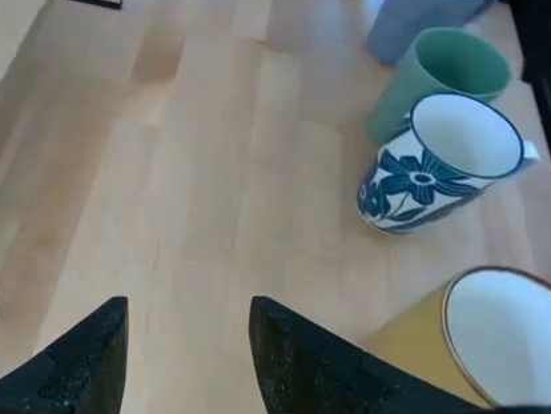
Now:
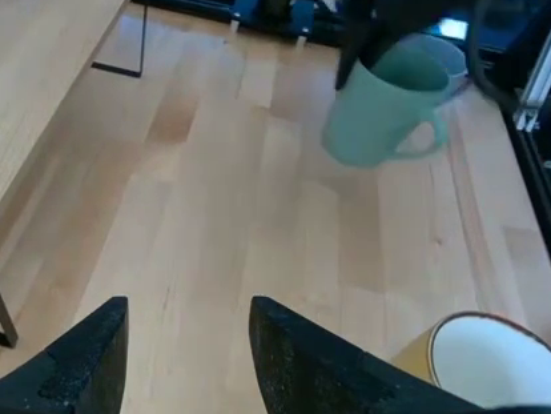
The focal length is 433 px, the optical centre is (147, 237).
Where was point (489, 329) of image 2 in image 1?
[508, 283]
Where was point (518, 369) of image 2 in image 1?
[538, 329]
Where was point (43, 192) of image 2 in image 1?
[17, 144]
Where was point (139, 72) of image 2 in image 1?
[118, 3]
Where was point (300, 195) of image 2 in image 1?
[299, 138]
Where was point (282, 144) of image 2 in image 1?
[280, 81]
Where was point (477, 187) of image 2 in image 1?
hidden
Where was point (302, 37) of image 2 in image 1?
out of view
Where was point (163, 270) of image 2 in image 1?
[151, 227]
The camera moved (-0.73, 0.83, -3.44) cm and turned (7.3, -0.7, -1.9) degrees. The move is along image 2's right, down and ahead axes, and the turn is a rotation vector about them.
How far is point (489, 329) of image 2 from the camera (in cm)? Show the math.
In image 1: (508, 283)
Lens distortion: small
Corrected for the turn = (508, 283) rotated by (-7.3, 0.7, 1.9) degrees = (523, 353)
Disparity in x = 523 − 489 = 34 px
Pixels from centre = 523 − 147 = 376 px
Depth = (focal length × move right − pixels from centre × move ahead) / disparity = (433 × (-0.73) − 376 × (-3.44)) / 34 = (-316.09 − (-1293.44)) / 34 = 977.35 / 34 = 28.7 cm
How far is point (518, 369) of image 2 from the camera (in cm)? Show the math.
In image 1: (538, 329)
Lens distortion: too large to triangulate
Estimated depth ≈ 27.1 cm
